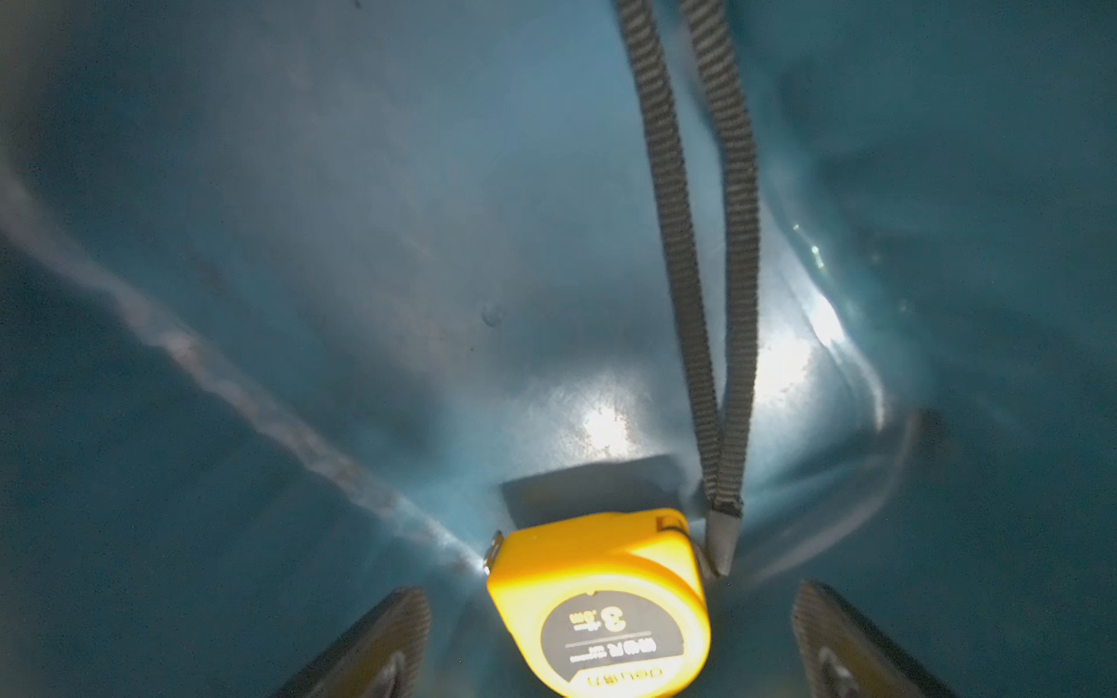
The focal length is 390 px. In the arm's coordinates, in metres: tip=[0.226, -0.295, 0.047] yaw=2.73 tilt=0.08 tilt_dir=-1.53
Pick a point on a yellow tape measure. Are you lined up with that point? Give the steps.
Yellow tape measure: pixel (600, 611)
Where the gripper would land: (583, 566)
Error right in the image ≈ 0.004 m
Error up in the image ≈ -0.012 m
Image right, in the arm's axes = (cos(yaw), sin(yaw)) = (cos(2.73), sin(2.73)) = (-0.916, 0.400)
Image up, in the arm's axes = (-sin(yaw), cos(yaw)) = (-0.400, -0.916)
Move = error right · image right + error up · image up = 0.004 · (-0.916, 0.400) + (-0.012) · (-0.400, -0.916) = (0.001, 0.013) m
Target = tip + move = (0.226, -0.295) + (0.001, 0.013) = (0.227, -0.282) m
Distance to move = √(0.001² + 0.013²) = 0.013 m
Lined up (within 0.02 m)? 0.013 < 0.02, so yes
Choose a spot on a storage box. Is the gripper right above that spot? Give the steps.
Storage box: pixel (363, 271)
Where the gripper would land: (583, 566)
Error right in the image ≈ -0.057 m
Error up in the image ≈ 0.066 m
Image right, in the arm's axes = (cos(yaw), sin(yaw)) = (cos(2.73), sin(2.73)) = (-0.916, 0.400)
Image up, in the arm's axes = (-sin(yaw), cos(yaw)) = (-0.400, -0.916)
Move = error right · image right + error up · image up = -0.057 · (-0.916, 0.400) + 0.066 · (-0.400, -0.916) = (0.026, -0.083) m
Target = tip + move = (0.226, -0.295) + (0.026, -0.083) = (0.252, -0.378) m
Distance to move = √(0.026² + (-0.083)²) = 0.087 m
Lined up (within 0.02 m)? 0.087 ≥ 0.02, so no
